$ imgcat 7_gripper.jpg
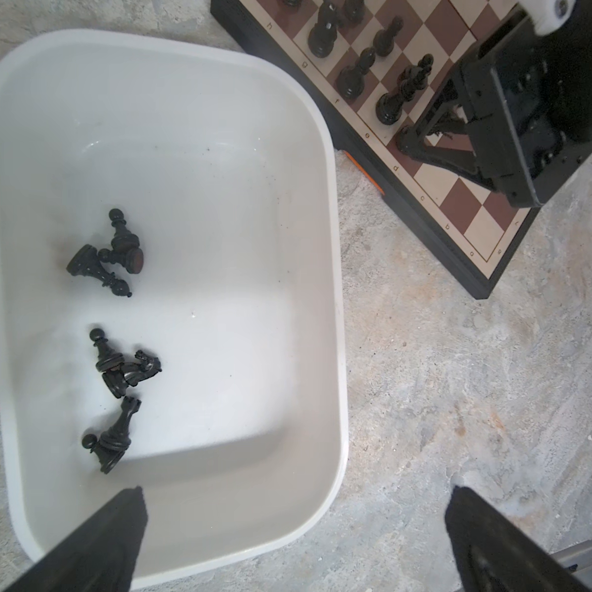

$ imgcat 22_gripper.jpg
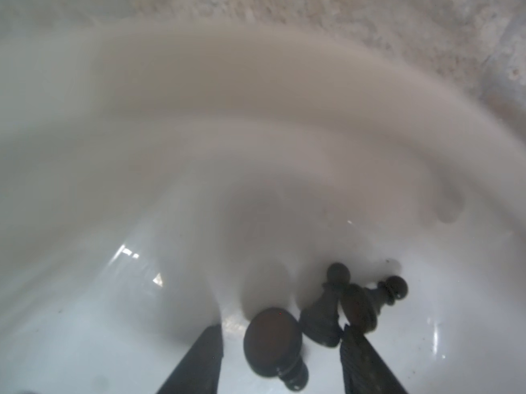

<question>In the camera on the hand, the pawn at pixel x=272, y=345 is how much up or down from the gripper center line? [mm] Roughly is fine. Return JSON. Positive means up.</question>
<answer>{"up_mm": -1}</answer>
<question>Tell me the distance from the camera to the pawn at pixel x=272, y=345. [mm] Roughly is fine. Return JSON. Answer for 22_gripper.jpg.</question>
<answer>{"estimate_mm": 94}</answer>
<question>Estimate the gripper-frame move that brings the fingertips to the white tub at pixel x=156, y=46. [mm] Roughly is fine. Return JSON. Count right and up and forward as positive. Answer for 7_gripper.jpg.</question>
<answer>{"right_mm": -65, "up_mm": 125, "forward_mm": 138}</answer>
